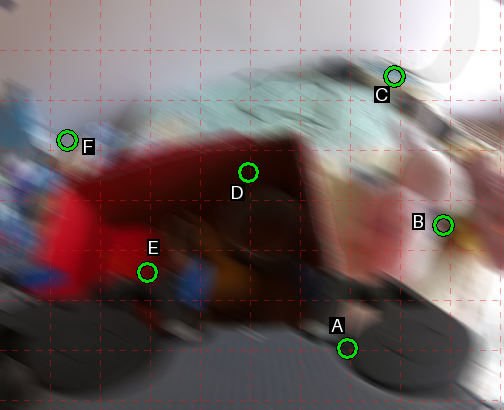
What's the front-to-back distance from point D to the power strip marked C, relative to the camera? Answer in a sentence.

It's 18.2 cm deeper.

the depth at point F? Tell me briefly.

Close to 62.9 cm.

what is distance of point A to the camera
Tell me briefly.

Depth: 4.8 cm.

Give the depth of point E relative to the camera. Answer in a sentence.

It's 24.3 cm away.

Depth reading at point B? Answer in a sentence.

I'd estimate 22.9 cm.

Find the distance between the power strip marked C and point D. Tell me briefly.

Around 47.8 cm.

